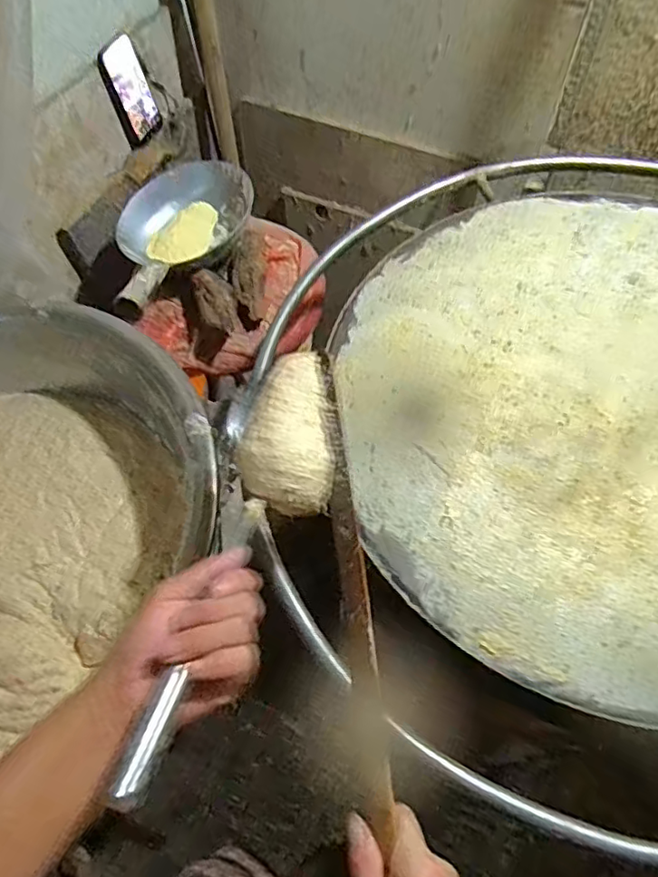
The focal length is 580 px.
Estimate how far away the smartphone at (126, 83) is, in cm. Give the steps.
Edge pixels: (109, 41), (149, 140)
Real span across the line of sight ≈ 18.6 cm
Apparent span = √((149 − 109)² + (140 − 41)²) = 107 px
Depth = focal length × real span ÷ apparent span = 580 × 18.6 ÷ 107 = 100.8 cm
